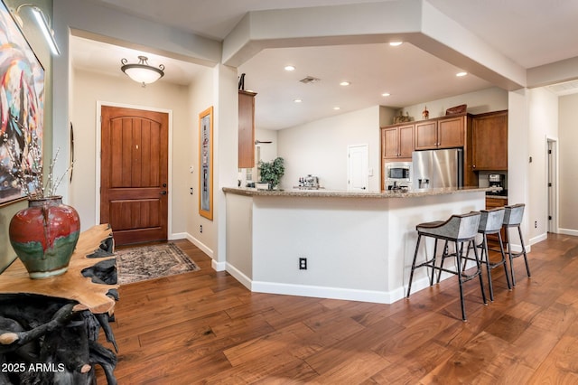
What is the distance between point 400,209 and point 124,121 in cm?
432

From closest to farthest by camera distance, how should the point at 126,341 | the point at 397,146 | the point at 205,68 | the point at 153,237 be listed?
the point at 126,341 < the point at 205,68 < the point at 153,237 < the point at 397,146

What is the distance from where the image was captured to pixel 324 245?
274cm

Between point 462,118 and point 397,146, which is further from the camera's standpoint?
point 397,146

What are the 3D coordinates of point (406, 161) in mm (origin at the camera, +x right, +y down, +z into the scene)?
(2432, -643, 5953)

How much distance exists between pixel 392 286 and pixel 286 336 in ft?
3.76

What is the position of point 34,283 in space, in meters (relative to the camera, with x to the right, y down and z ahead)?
(-1.06, 0.38, 1.20)

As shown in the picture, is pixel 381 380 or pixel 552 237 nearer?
pixel 381 380

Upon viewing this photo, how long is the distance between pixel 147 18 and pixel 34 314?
2.88 metres

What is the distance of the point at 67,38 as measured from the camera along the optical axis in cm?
258

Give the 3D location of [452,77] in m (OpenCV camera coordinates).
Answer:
(2.58, -1.81, 4.55)

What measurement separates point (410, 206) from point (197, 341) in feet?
7.21

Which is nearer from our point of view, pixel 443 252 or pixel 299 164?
pixel 443 252

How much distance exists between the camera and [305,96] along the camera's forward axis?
5652 mm

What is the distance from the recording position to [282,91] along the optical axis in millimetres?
5355

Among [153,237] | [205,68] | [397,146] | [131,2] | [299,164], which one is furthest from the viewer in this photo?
[299,164]

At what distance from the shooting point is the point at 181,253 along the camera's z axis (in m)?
4.20

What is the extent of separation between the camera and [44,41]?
216cm

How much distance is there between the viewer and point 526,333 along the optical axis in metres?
2.12

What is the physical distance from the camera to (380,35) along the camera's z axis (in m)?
2.64

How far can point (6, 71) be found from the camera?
4.24 feet

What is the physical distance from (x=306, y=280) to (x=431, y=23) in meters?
2.66

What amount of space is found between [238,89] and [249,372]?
3.30 m
